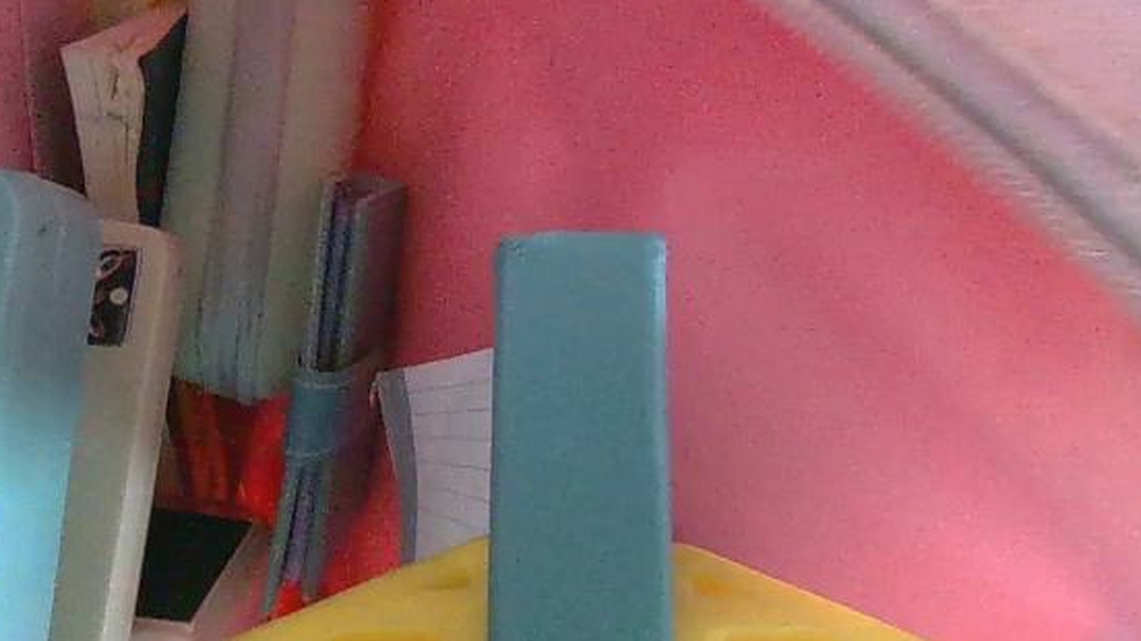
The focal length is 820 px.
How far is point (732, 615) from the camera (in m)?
0.073
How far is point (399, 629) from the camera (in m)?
0.071
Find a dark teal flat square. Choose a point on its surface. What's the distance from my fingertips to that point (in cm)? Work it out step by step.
Where the fingertips would meet: pixel (574, 584), depth ≈ 9.4 cm
Dark teal flat square: pixel (577, 406), depth ≈ 6.2 cm
Forward = object depth - fingertip depth = 6.2 - 9.4 = -3.2 cm
Right of the fingertips ≈ 0.0 cm
Down from the fingertips ≈ -2.5 cm
Distance = √(forward² + right² + down²) = √((-3.2)² + 0.0² + (-2.5)²) = 4.1 cm
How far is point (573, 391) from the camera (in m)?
0.062
